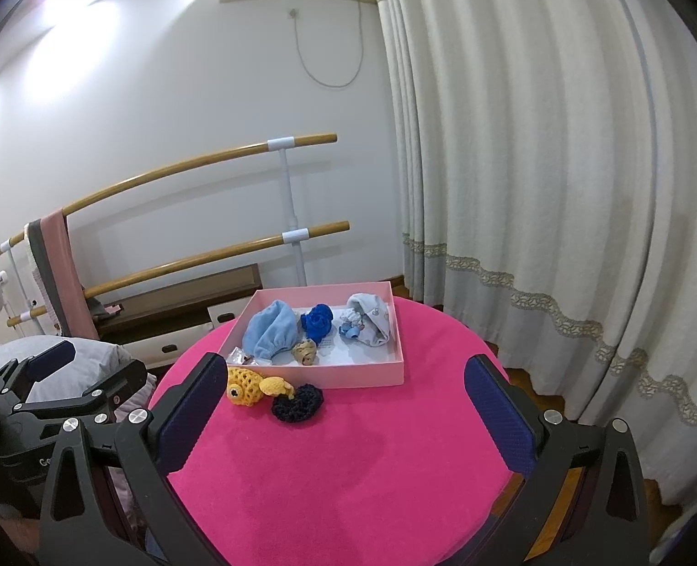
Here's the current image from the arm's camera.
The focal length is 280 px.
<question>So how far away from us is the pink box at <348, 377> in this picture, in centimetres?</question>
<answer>around 37.4 centimetres</answer>
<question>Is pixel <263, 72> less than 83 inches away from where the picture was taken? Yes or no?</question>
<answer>yes</answer>
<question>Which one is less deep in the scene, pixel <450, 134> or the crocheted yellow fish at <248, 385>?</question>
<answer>the crocheted yellow fish at <248, 385></answer>
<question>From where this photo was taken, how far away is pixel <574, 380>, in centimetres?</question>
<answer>around 82.4 centimetres</answer>
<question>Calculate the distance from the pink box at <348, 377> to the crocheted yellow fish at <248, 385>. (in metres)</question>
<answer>around 0.137 metres</answer>
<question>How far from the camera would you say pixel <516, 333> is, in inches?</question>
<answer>around 42.3 inches</answer>
